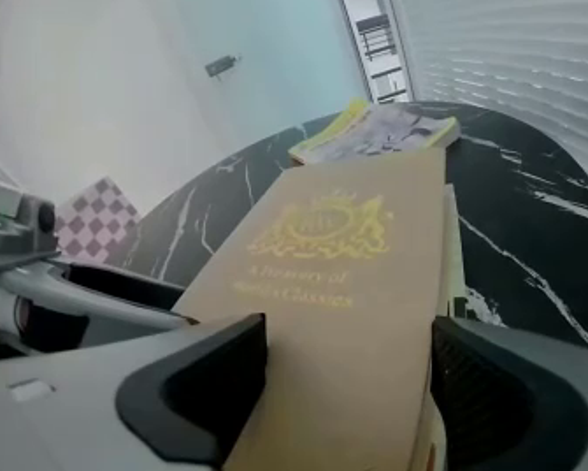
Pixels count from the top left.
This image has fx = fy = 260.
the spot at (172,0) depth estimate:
116.4 cm.
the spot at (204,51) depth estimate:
134.3 cm.
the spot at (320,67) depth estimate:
138.5 cm.
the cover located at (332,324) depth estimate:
10.2 cm.
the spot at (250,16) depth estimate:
121.7 cm.
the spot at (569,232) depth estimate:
14.1 cm.
